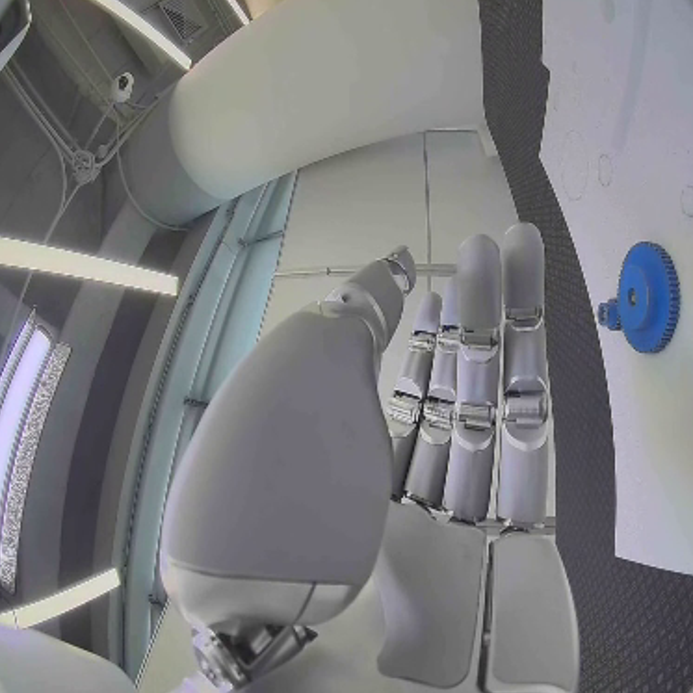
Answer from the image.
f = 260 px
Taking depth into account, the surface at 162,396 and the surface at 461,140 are 7.3 ft apart.
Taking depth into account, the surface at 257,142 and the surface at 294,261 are 1.9 ft apart.
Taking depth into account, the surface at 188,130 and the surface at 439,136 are 4.7 ft apart.
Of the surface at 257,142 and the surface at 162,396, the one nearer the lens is the surface at 257,142.
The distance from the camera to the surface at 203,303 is 5.7 ft.
